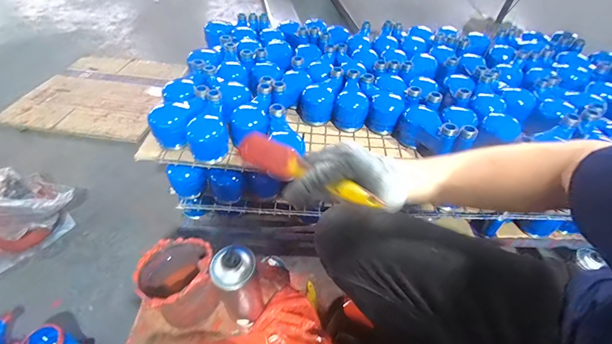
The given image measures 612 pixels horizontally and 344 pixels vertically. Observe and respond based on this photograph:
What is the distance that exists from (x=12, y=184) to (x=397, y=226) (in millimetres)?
993

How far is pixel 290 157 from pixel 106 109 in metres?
1.404

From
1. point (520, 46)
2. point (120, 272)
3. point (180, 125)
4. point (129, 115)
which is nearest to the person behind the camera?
point (180, 125)

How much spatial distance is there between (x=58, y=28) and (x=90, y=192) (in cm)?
170.1

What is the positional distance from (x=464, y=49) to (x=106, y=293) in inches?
49.60

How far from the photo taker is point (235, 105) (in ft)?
2.383

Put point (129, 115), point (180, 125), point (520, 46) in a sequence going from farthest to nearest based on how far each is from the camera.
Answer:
point (129, 115), point (520, 46), point (180, 125)

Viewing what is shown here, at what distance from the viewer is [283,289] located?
582 millimetres

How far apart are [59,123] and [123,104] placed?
25.9 centimetres

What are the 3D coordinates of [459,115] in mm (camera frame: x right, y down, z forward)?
(371, -136, 754)

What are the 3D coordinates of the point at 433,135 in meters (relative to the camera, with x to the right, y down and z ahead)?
(0.277, -0.079, 0.675)

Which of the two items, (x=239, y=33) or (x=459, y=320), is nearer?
(x=459, y=320)

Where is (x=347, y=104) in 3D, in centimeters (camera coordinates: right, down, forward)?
(10.3, -16.7, 77.5)

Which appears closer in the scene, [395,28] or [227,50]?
[227,50]

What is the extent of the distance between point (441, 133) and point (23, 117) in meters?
1.636

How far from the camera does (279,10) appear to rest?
2125mm

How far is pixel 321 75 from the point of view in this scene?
87.3 cm

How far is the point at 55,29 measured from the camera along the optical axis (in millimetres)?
2056

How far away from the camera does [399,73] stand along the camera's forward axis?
854mm

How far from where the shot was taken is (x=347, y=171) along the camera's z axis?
1.091ft

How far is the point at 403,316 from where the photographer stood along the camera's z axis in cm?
44.5

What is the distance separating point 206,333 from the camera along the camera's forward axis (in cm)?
52.5

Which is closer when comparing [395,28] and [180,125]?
[180,125]
